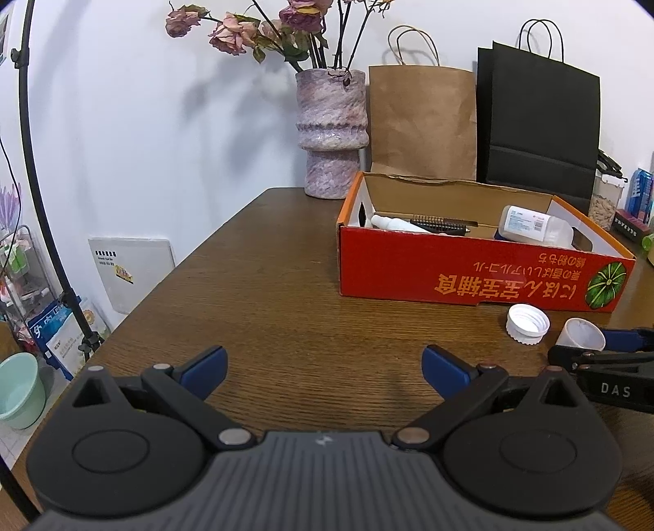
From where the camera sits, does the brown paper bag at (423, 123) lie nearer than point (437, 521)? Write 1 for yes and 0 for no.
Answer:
0
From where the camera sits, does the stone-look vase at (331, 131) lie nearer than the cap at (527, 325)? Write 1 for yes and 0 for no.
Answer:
0
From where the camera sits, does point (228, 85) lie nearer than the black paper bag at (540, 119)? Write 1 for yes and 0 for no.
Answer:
0
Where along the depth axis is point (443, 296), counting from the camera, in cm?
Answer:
26.0 cm
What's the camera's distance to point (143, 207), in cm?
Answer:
76.6 cm
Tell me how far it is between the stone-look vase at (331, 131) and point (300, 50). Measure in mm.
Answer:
162 mm
